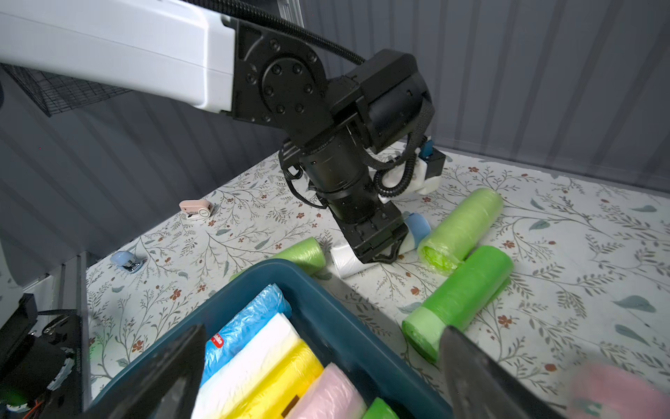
> Is the blue roll at pixel column 250, row 321 on the left or right of the gripper as seen in the photo?
Left, as far as I can tell.
> How far in front of the end effector tip, along its axis, is the box at pixel column 319, row 308? I need it in inches.
5.2 inches ahead.
> By how much, and which way, is the box at pixel column 319, row 308 off to the side of the gripper? I need it in inches.
It's 0.3 inches to the left.
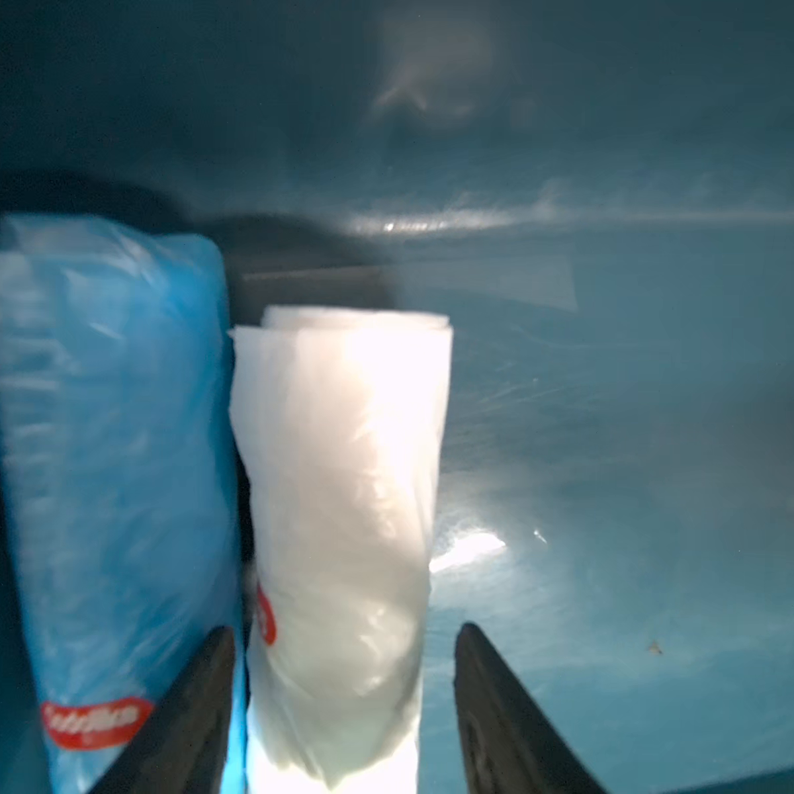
> Is the translucent blue roll at pixel column 111, row 447 on the left or right of the gripper as seen in the photo?
Left, as far as I can tell.
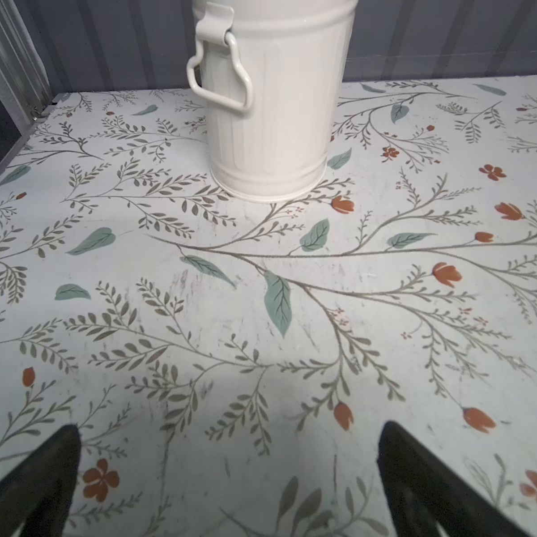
> Is the pail on the left or right of the gripper as seen in the photo?
Right, as far as I can tell.
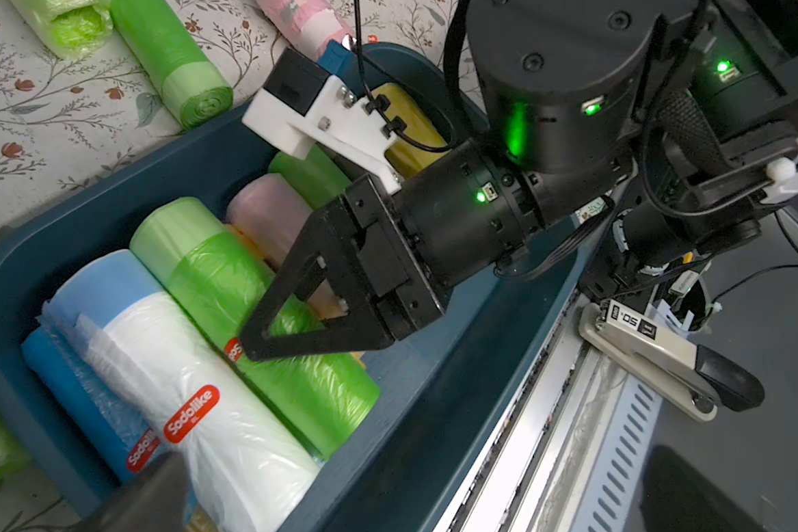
> Is the white roll at pixel column 195, row 370 on the left or right of the gripper as seen in the photo?
Left, as far as I can tell.
